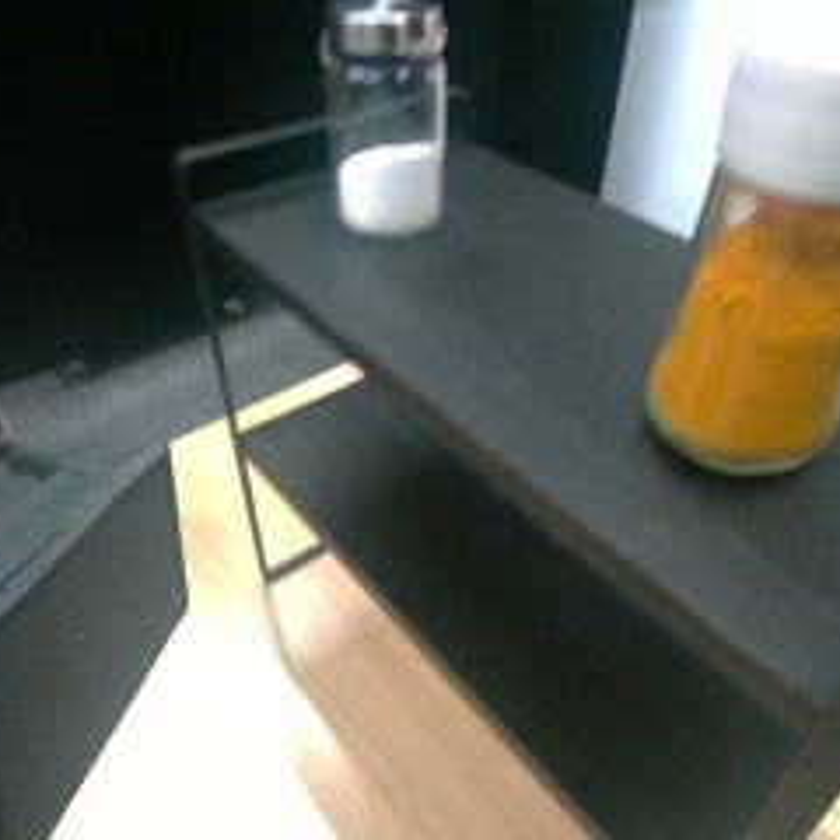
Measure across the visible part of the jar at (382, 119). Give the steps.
Physical span ≈ 5.4 cm
Edges: (330, 119), (442, 119)
Span in pixels = 442 - 330 = 112 px
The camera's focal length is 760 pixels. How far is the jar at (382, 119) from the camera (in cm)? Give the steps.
Distance from the camera = focal length · physical span / span in pixels = 760 · 5.4 / 112 = 36.6 cm
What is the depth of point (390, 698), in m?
0.615
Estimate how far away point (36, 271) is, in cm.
107.5
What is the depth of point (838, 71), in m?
0.183
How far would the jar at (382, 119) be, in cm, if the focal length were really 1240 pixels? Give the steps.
Distance from the camera = focal length · physical span / span in pixels = 1240 · 5.4 / 112 = 59.8 cm
